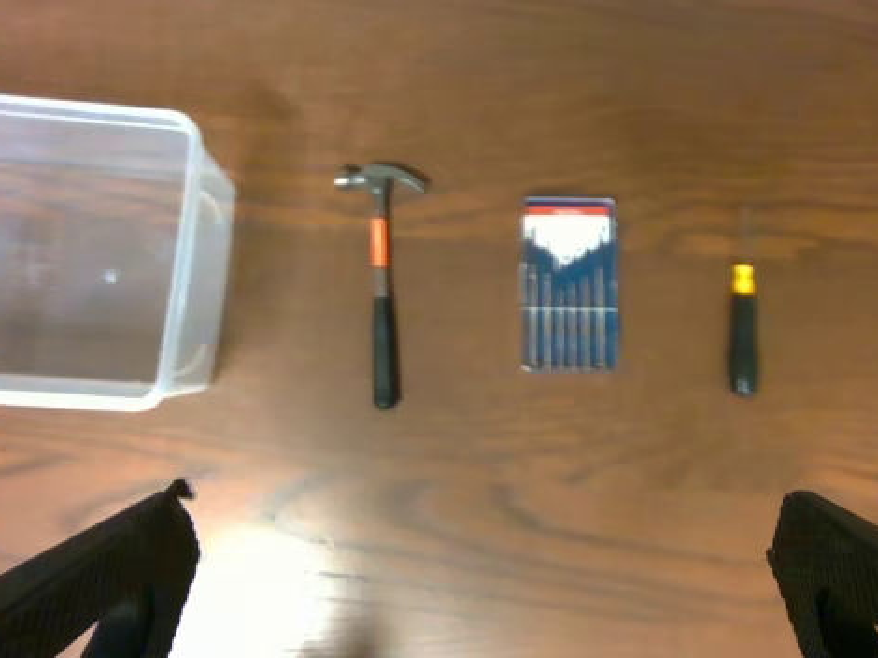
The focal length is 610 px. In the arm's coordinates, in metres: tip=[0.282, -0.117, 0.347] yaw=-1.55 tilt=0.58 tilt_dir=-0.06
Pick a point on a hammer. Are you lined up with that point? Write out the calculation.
Hammer: pixel (374, 178)
Going straight down, the gripper lands at: (455, 440)
Offset right in the picture ≈ -0.065 m
Offset up in the picture ≈ 0.195 m
Picture right, in the arm's axes = (cos(yaw), sin(yaw)) = (cos(-1.55), sin(-1.55)) = (0.021, -1.000)
Picture up, in the arm's axes = (-sin(yaw), cos(yaw)) = (1.000, 0.021)
Move = offset right * picture right + offset up * picture up = -0.065 * (0.021, -1.000) + 0.195 * (1.000, 0.021) = (0.194, 0.069) m
Target = tip + move = (0.282, -0.117) + (0.194, 0.069) = (0.476, -0.048) m
Length of the move = sqrt(0.194^2 + 0.069^2) = 0.206 m
Lined up (within 0.02 m)? 0.206 >= 0.02, so no
